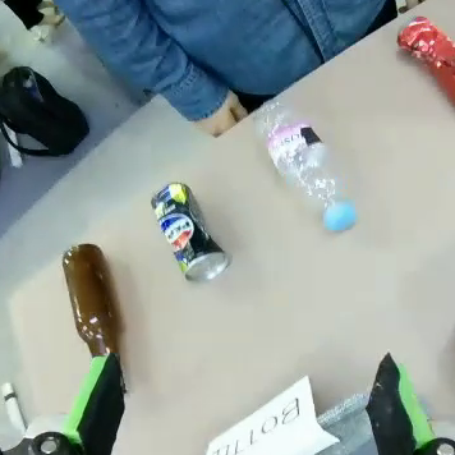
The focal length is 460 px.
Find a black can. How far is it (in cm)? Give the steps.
Location: (189, 231)
Edge pixels: (162, 188), (213, 278)
Span in pixels = √((213 − 162)² + (278 − 188)²) = 103 px
True span ≈ 10.3 cm
Distance = focal length × true span ÷ span in pixels = 460 × 10.3 ÷ 103 = 46.0 cm
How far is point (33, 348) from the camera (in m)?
0.499
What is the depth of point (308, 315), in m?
0.414
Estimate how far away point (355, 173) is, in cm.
44.0
